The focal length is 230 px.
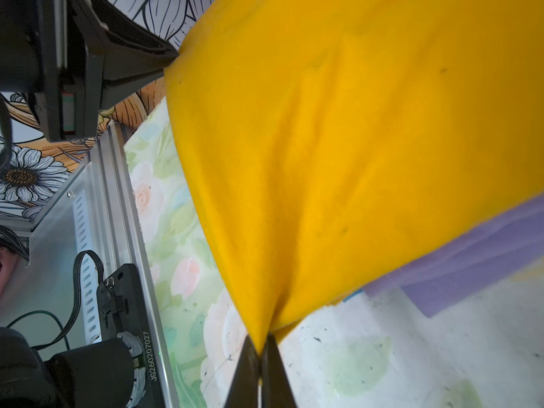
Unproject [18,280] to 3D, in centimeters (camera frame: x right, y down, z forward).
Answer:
(-48.5, 13.6, 40.5)

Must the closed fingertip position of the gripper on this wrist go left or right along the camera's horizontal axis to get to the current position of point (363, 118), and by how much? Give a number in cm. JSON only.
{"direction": "right", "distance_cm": 3.7}

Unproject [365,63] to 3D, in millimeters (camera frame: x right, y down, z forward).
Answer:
(32, -45, 82)

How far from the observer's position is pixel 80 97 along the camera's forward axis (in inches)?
5.36

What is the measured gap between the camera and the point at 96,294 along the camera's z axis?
0.269 m

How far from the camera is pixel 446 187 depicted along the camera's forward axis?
0.232 ft

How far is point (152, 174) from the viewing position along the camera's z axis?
275 mm

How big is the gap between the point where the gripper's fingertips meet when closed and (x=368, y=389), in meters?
0.095

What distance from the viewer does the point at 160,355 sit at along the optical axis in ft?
0.696

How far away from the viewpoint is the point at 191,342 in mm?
203

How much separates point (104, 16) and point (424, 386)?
0.967 ft

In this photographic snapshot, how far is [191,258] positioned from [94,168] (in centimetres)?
25.2

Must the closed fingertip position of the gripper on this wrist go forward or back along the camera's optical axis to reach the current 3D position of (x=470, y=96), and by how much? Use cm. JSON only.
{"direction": "back", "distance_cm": 2.3}

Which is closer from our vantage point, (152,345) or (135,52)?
(135,52)

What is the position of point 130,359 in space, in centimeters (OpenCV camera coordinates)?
(-13.6, 13.9, 20.5)

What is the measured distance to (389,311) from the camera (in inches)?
5.60

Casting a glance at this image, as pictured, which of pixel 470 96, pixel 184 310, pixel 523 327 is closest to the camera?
pixel 470 96

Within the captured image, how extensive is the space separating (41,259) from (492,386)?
1.898ft

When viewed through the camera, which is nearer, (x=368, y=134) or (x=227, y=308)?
(x=368, y=134)

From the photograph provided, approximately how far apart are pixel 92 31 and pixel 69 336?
359mm

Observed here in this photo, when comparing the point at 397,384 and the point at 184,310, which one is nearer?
the point at 397,384

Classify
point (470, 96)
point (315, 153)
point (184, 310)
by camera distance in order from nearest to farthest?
point (470, 96) → point (315, 153) → point (184, 310)

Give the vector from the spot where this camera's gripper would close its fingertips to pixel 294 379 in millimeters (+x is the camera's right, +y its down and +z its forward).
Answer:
(22, 62, 66)

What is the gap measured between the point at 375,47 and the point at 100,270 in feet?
1.048

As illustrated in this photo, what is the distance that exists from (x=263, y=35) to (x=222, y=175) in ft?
0.235

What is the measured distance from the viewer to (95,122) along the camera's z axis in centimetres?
15.4

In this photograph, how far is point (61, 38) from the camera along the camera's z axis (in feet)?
0.367
